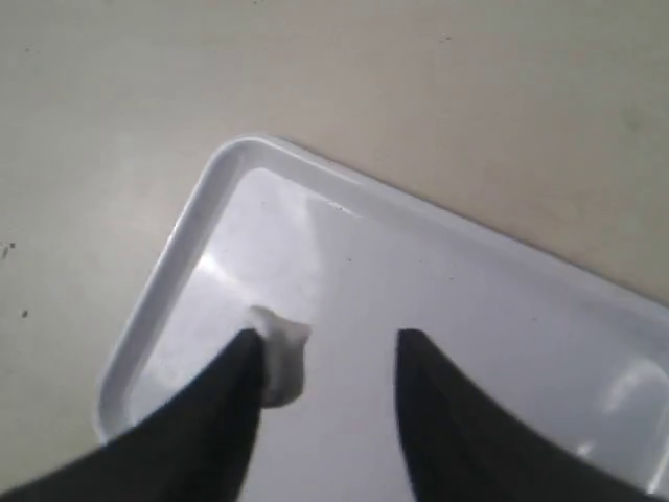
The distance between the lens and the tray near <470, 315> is 0.224 m.
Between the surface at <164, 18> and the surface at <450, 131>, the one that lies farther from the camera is the surface at <164, 18>.
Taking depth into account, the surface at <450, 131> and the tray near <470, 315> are 0.087 m apart.
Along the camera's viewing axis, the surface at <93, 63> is 0.360 m out.
